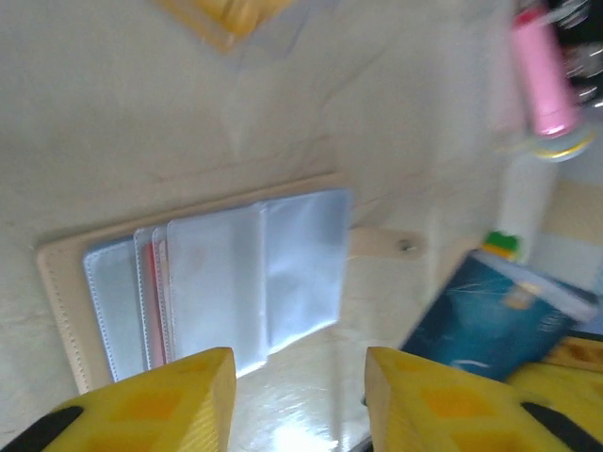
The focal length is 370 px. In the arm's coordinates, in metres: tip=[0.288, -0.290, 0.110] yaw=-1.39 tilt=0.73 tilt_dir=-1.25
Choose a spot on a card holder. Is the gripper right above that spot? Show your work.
Card holder: at (214, 249)
Going straight down, the gripper lands at: (155, 255)
Error right in the picture ≈ 0.027 m
Error up in the picture ≈ -0.005 m
Picture right, in the arm's axes = (cos(yaw), sin(yaw)) = (cos(-1.39), sin(-1.39)) = (0.180, -0.984)
Picture up, in the arm's axes = (-sin(yaw), cos(yaw)) = (0.984, 0.180)
Move = error right * picture right + error up * picture up = 0.027 * (0.180, -0.984) + (-0.005) * (0.984, 0.180) = (0.000, -0.027) m
Goal = tip + move = (0.288, -0.290) + (0.000, -0.027) = (0.288, -0.317) m
Distance to move = sqrt(0.000^2 + (-0.027)^2) = 0.027 m
Lined up (within 0.02 m)? 0.027 >= 0.02, so no
